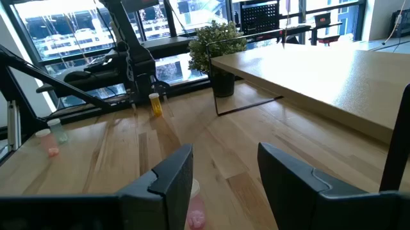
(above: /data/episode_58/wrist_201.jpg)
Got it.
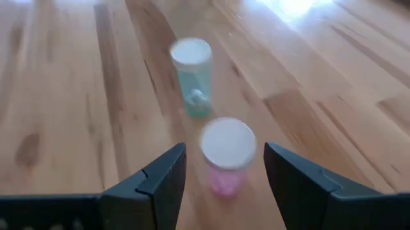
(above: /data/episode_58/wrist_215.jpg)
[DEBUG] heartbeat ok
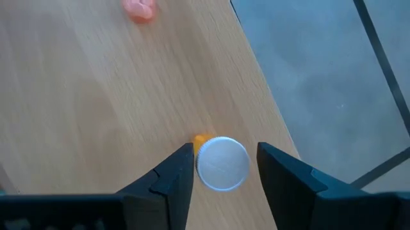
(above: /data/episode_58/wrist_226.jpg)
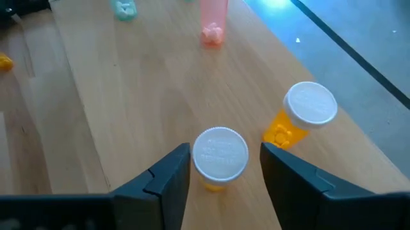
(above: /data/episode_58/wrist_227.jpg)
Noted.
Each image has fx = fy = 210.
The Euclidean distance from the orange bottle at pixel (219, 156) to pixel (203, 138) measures 1.2 cm.
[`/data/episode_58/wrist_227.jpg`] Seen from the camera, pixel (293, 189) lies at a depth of 7.4 cm.
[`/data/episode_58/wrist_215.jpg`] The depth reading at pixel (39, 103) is 19.4 cm.
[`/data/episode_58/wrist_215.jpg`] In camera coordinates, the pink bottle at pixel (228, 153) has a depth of 9.7 cm.
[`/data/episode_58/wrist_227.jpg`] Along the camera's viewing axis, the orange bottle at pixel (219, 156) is 9.6 cm out.
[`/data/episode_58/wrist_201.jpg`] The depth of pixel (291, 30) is 258.0 cm.
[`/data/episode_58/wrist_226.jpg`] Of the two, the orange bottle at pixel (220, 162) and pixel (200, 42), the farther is pixel (200, 42).
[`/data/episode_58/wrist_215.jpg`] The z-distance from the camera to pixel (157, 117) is 18.2 cm.
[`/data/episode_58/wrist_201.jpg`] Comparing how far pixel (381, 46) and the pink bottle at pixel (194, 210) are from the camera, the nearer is the pink bottle at pixel (194, 210).
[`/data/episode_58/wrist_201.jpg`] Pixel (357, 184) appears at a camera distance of 28.2 cm.
